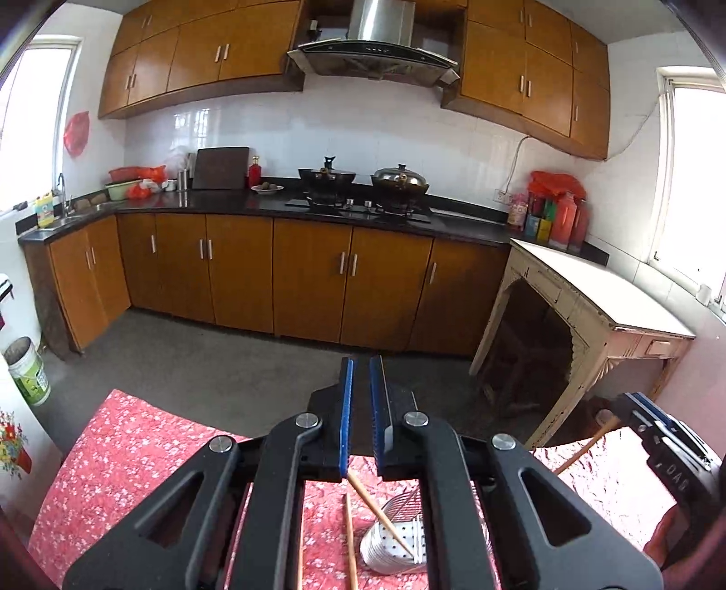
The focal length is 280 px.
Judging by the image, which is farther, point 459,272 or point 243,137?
point 243,137

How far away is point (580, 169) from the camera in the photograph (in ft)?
4.607

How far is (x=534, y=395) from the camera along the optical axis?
113.5 cm

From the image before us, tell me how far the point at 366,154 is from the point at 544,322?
135.7 centimetres

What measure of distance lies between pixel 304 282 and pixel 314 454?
1311 millimetres

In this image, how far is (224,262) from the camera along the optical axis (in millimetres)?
1297

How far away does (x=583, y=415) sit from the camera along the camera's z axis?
1.080 meters

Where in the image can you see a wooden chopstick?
(381,513)

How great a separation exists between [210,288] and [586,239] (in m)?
2.351

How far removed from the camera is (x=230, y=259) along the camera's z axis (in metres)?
1.293

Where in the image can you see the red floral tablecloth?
(136, 454)

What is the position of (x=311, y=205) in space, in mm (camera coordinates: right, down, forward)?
(-248, -438, 1319)

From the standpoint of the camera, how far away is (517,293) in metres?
1.228

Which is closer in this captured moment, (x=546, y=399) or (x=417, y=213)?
(x=546, y=399)

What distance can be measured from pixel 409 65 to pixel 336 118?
58.2cm

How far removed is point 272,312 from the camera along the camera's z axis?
142.8cm

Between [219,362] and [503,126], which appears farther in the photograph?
[503,126]

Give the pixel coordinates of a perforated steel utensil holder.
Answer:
(395, 545)

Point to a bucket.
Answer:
(27, 372)

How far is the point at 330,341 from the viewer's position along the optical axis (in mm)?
1568

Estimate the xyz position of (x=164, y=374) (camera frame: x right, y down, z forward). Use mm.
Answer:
(-991, 399, 1102)
